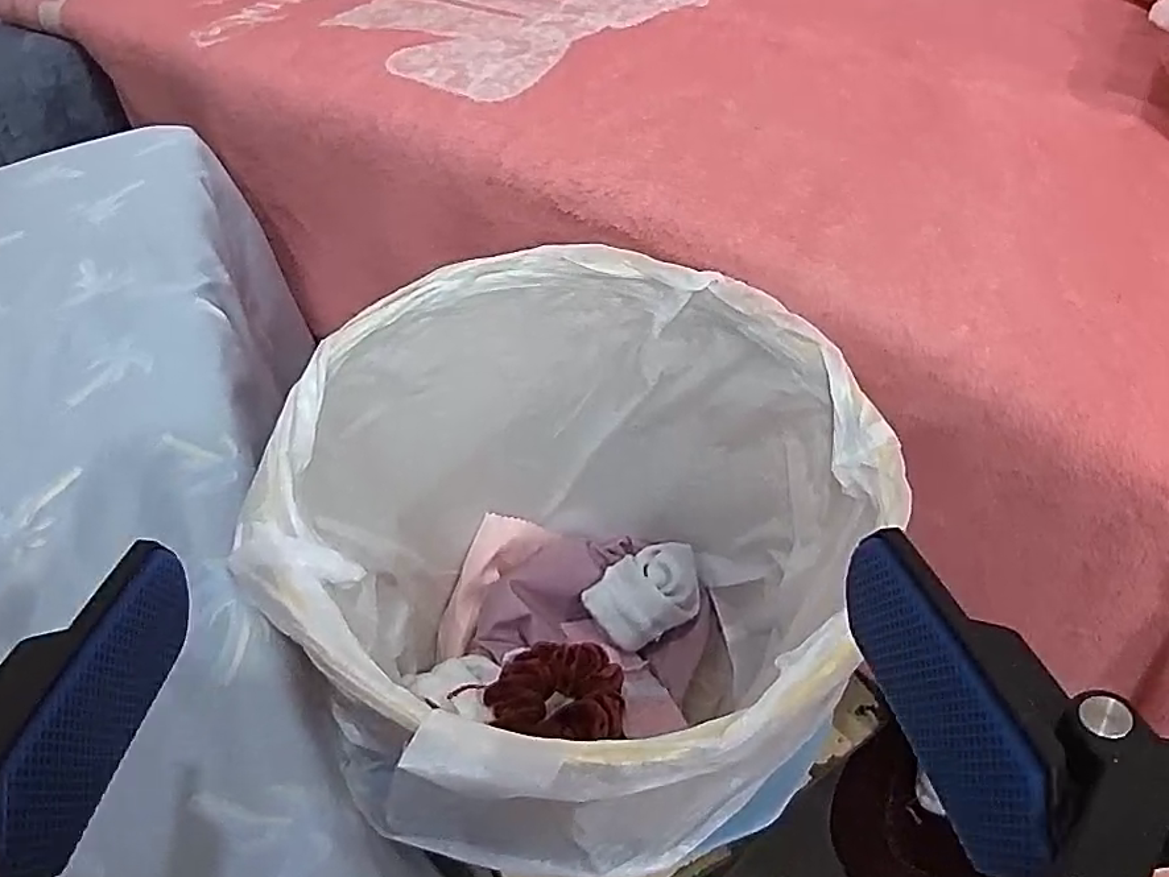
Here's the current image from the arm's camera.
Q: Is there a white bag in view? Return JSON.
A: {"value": true}
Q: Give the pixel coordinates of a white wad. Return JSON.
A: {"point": [648, 586]}
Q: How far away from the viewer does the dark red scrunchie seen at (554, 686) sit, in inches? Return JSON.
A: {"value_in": 15.0}
